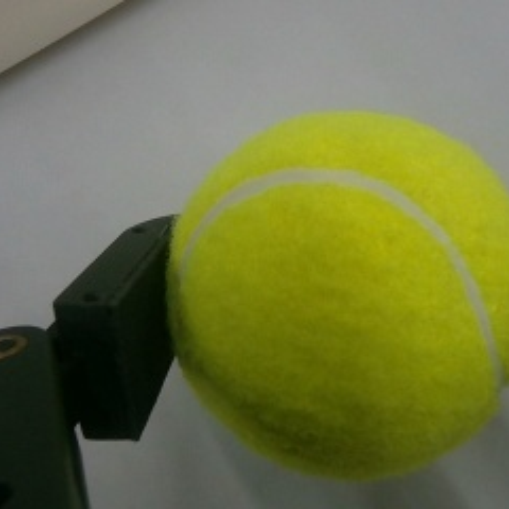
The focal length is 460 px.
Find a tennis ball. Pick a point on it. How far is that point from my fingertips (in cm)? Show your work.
Where the fingertips would meet: at (345, 281), depth ≈ 11.2 cm
Tennis ball: at (350, 274), depth ≈ 6.7 cm
Forward = object depth − fingertip depth = 6.7 − 11.2 = -4.5 cm
Right of the fingertips ≈ -0.3 cm
Down from the fingertips ≈ -0.4 cm
Total distance = √(forward² + right² + down²) = √((-4.5)² + (-0.3)² + (-0.4)²) = 4.5 cm
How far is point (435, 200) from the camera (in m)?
0.071
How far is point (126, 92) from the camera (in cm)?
14.7
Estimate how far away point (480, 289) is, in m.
0.071
